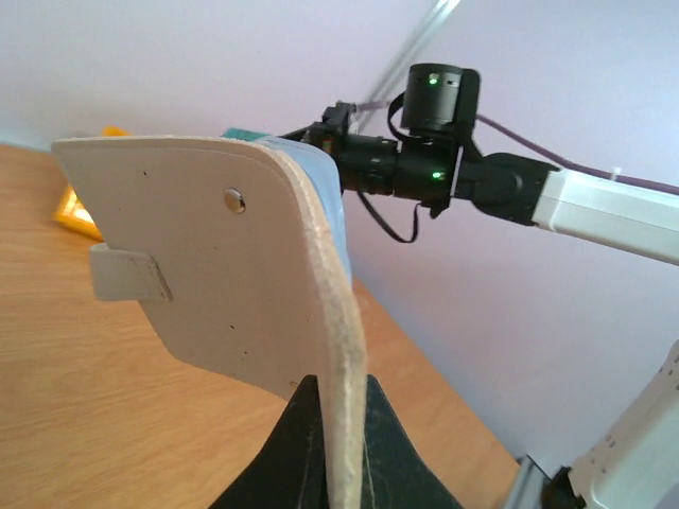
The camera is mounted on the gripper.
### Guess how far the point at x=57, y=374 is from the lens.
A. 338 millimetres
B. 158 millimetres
A

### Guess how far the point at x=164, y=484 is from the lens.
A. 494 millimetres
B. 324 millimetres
B

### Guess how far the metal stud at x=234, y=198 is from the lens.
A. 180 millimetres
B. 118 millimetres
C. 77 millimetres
B

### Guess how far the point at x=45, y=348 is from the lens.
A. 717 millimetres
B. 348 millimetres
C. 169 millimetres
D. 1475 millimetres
B

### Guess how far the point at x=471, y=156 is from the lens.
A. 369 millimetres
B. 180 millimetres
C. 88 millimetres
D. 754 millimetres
A

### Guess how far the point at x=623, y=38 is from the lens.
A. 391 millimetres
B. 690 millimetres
B

